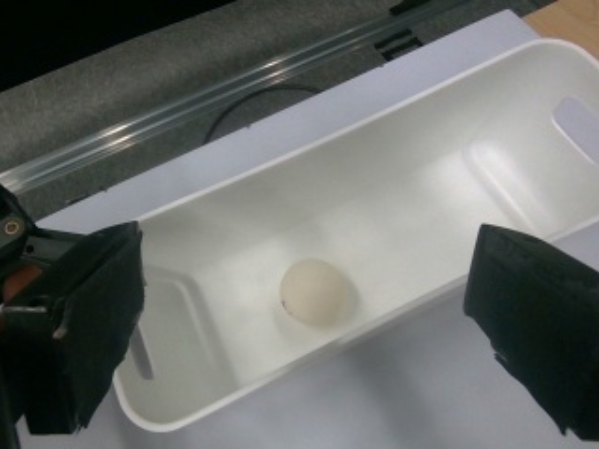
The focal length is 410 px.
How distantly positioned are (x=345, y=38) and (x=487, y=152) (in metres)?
1.107

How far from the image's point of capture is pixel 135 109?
1.221m

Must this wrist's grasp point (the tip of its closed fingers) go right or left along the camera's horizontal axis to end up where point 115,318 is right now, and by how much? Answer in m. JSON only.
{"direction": "left", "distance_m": 0.033}

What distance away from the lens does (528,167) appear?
11.27 inches

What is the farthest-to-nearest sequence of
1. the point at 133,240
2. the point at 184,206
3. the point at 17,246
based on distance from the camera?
the point at 184,206 → the point at 17,246 → the point at 133,240

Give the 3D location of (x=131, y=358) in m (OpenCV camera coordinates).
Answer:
(-0.082, 0.066, 0.192)

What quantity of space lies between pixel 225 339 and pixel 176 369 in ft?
0.133

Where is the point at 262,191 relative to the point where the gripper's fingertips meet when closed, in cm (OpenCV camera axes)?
(-2.0, -2.5, 11.7)

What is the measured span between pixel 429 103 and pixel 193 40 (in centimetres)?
126.4

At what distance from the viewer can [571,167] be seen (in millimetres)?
256

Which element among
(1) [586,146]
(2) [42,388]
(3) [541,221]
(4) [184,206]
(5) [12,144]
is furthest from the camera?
(5) [12,144]

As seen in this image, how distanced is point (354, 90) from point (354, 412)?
9.72 inches

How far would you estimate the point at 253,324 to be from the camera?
0.891 ft

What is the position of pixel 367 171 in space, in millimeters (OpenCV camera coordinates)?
(43, -34, 268)

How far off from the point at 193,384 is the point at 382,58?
3.995 feet

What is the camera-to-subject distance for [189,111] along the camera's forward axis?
4.037 feet

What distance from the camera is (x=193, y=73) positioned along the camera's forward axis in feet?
4.107

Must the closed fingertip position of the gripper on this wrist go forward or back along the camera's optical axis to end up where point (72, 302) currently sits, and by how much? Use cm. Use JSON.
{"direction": "back", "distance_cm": 5.4}

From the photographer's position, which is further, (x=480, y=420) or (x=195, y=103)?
(x=195, y=103)

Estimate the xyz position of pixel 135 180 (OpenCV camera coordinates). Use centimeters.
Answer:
(-13.4, -3.6, 32.2)

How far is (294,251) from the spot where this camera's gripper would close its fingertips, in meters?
0.178

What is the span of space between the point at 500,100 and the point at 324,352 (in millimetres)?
197

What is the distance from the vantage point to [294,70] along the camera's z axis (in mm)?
1263

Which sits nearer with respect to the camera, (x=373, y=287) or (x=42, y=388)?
(x=42, y=388)

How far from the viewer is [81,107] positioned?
1237mm

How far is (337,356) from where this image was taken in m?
0.262

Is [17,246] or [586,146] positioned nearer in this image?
[17,246]
